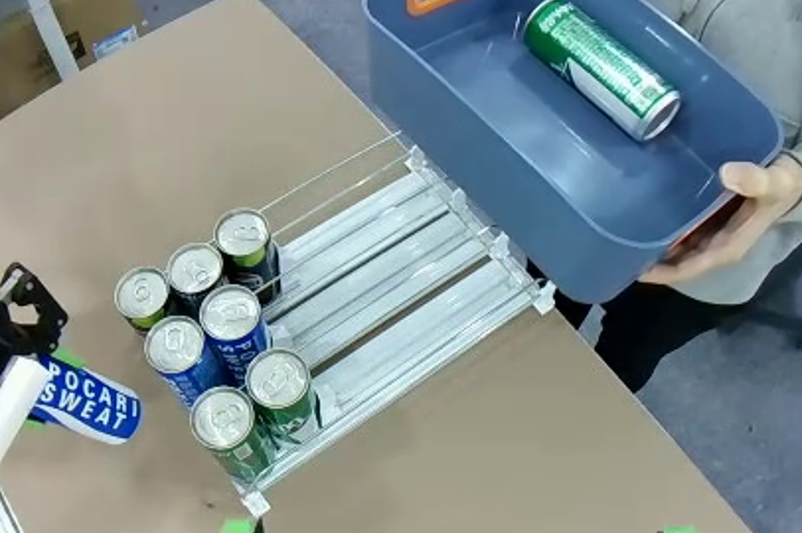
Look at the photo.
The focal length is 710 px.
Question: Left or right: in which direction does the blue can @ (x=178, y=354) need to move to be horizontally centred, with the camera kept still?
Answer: right

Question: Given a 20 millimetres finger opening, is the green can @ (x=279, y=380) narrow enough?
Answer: no

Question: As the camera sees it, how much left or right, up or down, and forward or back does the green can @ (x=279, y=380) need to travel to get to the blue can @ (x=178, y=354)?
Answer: left by 87 millimetres, up by 20 millimetres and forward by 1 millimetre

